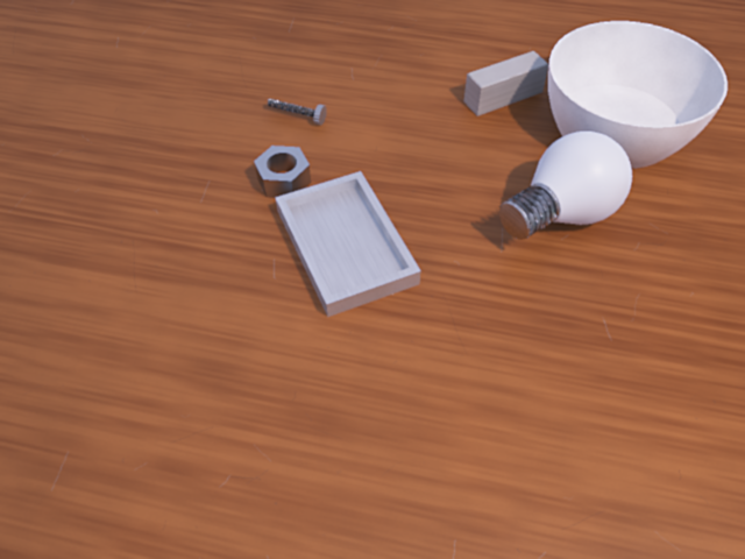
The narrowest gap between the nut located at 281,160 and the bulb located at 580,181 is 129mm.
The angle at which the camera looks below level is 53 deg.
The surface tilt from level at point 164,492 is 0 deg.
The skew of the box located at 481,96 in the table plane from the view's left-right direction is 28 deg.
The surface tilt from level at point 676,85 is 68 deg.
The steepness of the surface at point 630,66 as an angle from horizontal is 68 deg.
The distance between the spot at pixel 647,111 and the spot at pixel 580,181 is 142mm.
